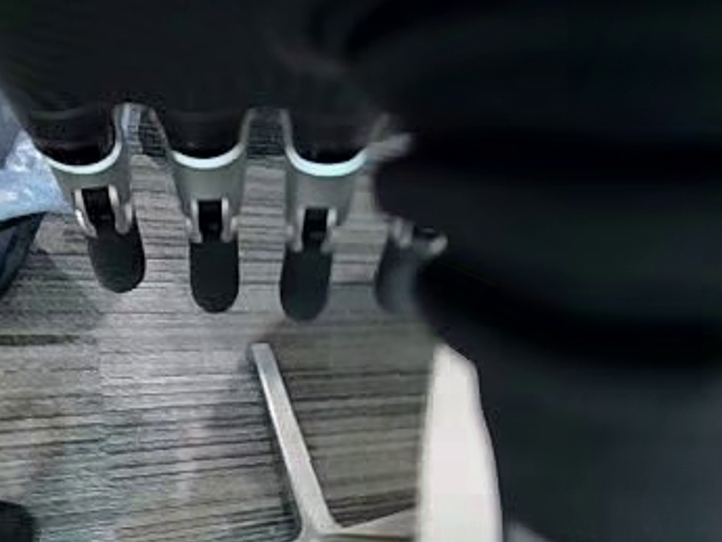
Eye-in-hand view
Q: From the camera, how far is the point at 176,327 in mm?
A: Around 635 millimeters.
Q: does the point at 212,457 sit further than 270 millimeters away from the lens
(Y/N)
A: Y
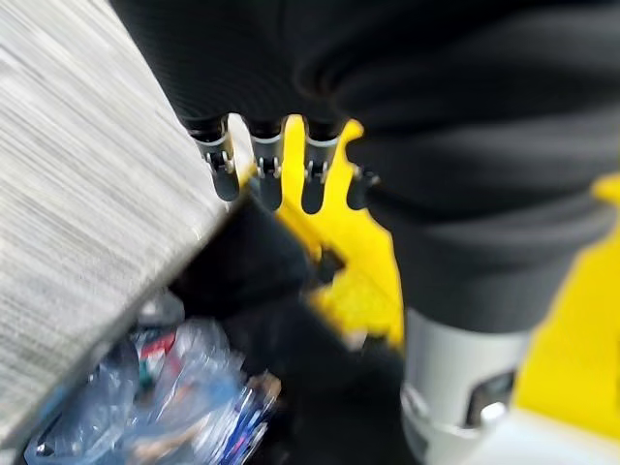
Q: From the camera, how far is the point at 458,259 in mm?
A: Around 69 millimeters.
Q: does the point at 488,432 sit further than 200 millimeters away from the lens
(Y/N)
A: N
